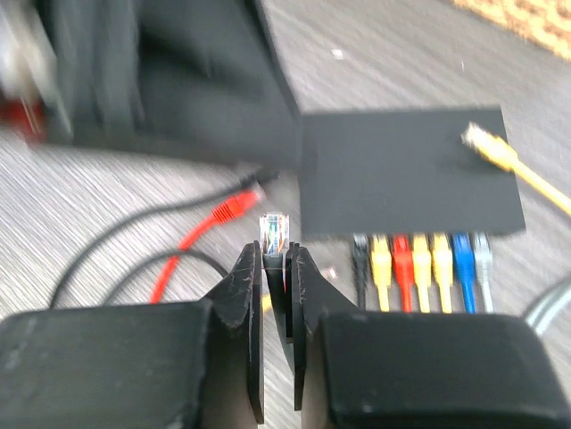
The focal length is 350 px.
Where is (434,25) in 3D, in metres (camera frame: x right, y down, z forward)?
(0.137, -0.174, 0.320)

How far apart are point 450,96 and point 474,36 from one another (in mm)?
70

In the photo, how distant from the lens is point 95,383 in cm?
3.0

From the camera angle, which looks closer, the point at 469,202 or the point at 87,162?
the point at 469,202

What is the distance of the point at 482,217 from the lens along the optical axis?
24.4 centimetres

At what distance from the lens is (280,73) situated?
0.365 feet

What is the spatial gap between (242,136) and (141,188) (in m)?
0.208

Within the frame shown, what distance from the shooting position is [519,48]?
31.1 centimetres

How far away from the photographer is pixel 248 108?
10.4cm

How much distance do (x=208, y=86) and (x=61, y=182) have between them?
0.255 m

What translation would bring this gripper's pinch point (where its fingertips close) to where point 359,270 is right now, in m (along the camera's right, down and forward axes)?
(0.054, 0.022, 0.099)

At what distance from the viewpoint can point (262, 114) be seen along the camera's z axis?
0.356 feet

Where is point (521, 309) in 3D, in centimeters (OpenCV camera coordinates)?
(16.9, 6.9, 25.0)

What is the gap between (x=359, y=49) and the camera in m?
0.315

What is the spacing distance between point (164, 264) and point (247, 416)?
204mm

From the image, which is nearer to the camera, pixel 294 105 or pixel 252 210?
pixel 294 105

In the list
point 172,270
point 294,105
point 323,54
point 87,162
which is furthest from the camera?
point 323,54

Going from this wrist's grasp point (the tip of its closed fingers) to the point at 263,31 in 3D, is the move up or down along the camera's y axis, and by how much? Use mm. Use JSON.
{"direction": "up", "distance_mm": 73}

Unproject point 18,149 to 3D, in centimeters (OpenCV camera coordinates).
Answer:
(-23.1, -5.5, 29.7)

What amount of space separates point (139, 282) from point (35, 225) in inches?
3.99

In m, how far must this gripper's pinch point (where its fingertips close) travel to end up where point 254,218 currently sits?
0.127

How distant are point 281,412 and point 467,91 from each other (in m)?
0.297

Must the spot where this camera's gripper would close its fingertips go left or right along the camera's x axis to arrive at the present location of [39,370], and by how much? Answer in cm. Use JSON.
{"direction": "left", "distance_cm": 1.9}

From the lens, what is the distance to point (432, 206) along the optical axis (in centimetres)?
24.7

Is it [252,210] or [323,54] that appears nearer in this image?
[252,210]

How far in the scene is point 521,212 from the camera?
24.4cm

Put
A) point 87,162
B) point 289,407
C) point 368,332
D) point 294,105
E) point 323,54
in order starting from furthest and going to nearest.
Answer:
point 323,54
point 87,162
point 289,407
point 294,105
point 368,332
